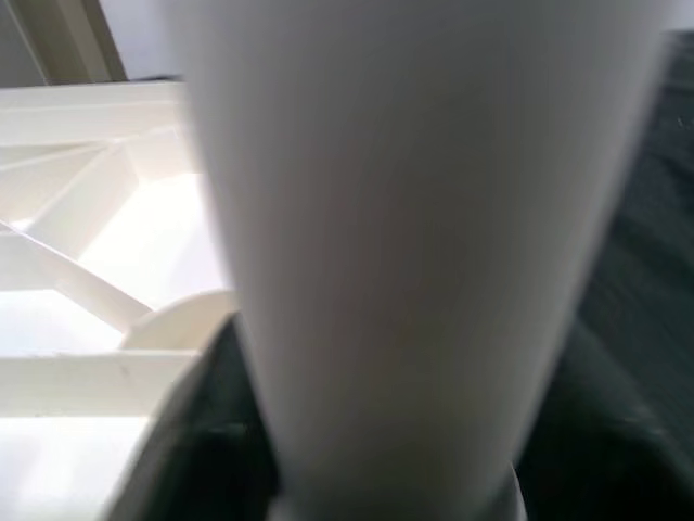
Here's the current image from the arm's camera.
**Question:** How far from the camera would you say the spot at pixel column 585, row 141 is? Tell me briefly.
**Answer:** Around 4.9 cm.

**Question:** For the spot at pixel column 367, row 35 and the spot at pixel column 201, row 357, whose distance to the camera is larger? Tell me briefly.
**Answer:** Farther: the spot at pixel column 201, row 357

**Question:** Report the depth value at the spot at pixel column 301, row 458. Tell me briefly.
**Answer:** Roughly 6.1 cm.

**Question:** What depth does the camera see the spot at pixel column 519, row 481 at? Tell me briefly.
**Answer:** It's 6.3 cm away.

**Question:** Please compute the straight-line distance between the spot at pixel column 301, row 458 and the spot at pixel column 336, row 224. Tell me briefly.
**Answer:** My estimate is 3.4 cm.

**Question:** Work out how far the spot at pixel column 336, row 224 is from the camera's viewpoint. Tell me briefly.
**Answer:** About 5.1 cm from the camera.

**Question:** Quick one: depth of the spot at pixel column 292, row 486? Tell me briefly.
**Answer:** It's about 6.4 cm away.

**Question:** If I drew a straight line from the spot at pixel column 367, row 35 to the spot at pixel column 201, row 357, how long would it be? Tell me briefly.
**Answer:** Estimated: 4.9 cm.

